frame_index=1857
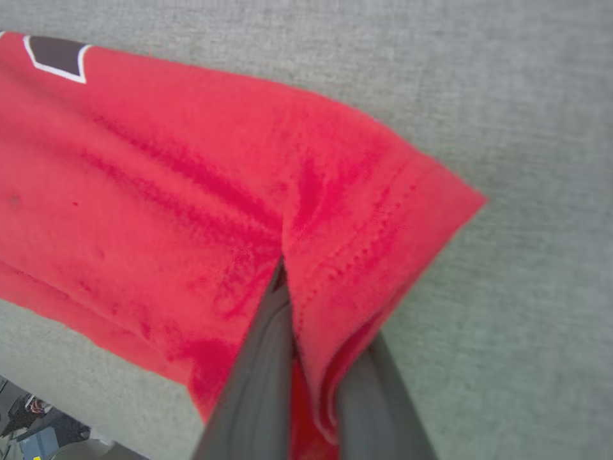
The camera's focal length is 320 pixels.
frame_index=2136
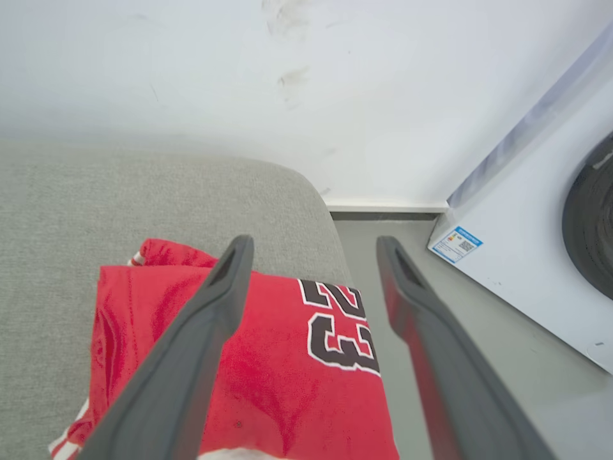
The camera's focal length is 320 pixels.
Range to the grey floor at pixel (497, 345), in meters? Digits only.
0.770
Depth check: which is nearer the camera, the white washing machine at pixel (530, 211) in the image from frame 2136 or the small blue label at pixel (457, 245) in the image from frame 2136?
white washing machine
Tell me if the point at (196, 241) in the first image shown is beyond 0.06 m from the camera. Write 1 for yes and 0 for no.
1
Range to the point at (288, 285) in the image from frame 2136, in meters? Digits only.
0.250
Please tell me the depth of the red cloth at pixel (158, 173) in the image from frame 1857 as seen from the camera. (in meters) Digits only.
0.121
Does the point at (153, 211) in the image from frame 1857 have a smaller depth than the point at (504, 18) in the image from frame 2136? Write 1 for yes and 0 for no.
1
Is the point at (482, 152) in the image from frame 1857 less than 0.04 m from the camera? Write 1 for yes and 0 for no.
0
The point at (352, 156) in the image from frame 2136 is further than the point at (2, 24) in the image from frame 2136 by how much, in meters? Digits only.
0.273
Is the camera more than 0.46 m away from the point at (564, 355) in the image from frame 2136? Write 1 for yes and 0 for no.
1
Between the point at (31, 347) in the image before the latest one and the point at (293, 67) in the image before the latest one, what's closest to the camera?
point at (293, 67) in the image before the latest one
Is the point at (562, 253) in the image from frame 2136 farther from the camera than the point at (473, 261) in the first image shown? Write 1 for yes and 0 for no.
1
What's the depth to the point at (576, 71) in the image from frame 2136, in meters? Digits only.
0.510
